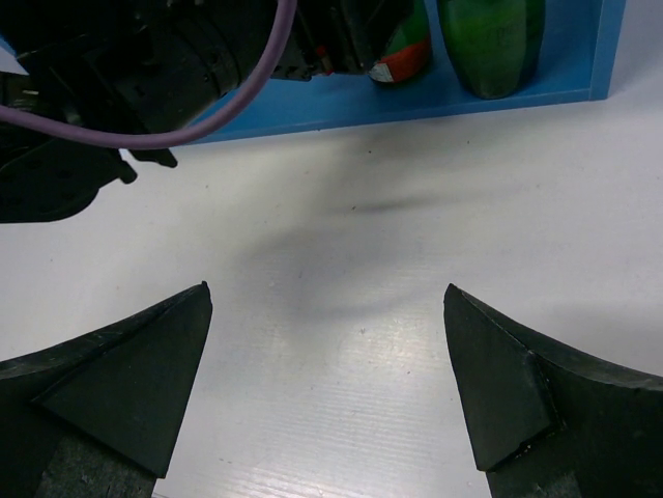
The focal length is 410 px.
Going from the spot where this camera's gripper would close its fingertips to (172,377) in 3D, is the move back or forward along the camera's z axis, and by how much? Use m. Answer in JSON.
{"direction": "back", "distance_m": 0.032}

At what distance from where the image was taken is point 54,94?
7.59 inches

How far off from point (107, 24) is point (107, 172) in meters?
0.074

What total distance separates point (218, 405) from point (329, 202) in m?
0.188

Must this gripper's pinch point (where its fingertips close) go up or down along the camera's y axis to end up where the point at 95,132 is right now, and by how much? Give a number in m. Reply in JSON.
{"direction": "up", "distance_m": 0.073}

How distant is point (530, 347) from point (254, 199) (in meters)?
0.338

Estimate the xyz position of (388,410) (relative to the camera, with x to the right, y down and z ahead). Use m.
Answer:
(0.032, 0.106, 0.264)

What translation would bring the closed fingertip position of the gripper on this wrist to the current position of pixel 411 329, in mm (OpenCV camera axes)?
(55, 38, 131)

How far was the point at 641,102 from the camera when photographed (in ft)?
0.917

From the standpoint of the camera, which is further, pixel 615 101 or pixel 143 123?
pixel 615 101

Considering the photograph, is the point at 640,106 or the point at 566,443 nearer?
the point at 566,443

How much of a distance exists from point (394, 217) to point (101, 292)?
32.7cm

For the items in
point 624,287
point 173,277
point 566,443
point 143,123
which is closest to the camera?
point 566,443

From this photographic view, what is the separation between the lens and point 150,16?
0.639 ft

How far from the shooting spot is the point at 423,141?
1.120 ft

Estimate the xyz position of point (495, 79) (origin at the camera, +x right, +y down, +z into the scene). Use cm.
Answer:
(11.6, -12.5, 30.1)

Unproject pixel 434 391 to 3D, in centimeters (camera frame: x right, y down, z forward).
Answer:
(6.0, 9.2, 25.8)

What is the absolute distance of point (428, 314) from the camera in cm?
28.0

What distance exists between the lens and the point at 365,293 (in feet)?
1.004

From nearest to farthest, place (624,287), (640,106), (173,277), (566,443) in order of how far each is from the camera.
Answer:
1. (566,443)
2. (624,287)
3. (640,106)
4. (173,277)

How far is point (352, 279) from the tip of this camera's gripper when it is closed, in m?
0.166

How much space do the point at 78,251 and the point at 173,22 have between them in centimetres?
37.9

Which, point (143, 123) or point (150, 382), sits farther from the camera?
point (143, 123)

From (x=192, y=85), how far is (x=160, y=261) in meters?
0.239

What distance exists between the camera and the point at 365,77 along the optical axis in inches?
15.39

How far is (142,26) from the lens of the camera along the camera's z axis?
0.640 feet

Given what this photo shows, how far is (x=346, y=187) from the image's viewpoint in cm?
35.5
